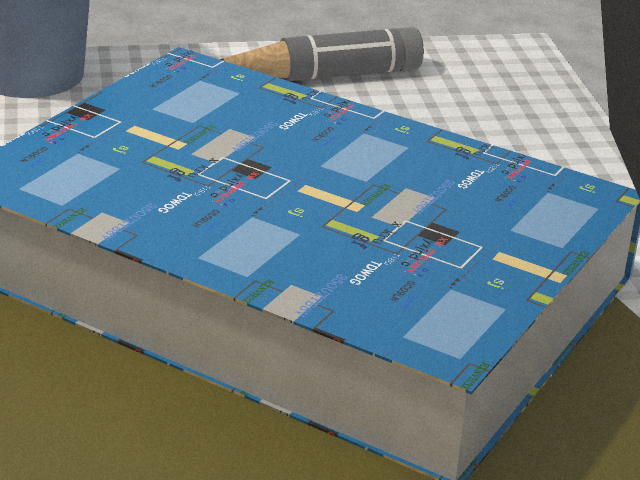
Input: Work out how far point (388, 397) is from the marker at (336, 54). Report lengths in millimeters.
Output: ~248 millimeters
Input: How far does point (388, 397) lie from the point of view of this shot in millimeters?
Output: ~414 millimeters
Input: What depth does the camera see the marker at (336, 54) at in millimeters?
Output: ~628 millimeters
Input: Find the distance between point (469, 274) and point (600, 299). Report lengths in millimeters.
Output: ~69 millimeters
Input: what depth is point (334, 141) at
Report lengths in millimeters.
Output: ~514 millimeters
Input: Find the distance between point (268, 415) and point (389, 184). Report lengths in millimeters.
Output: ~96 millimeters
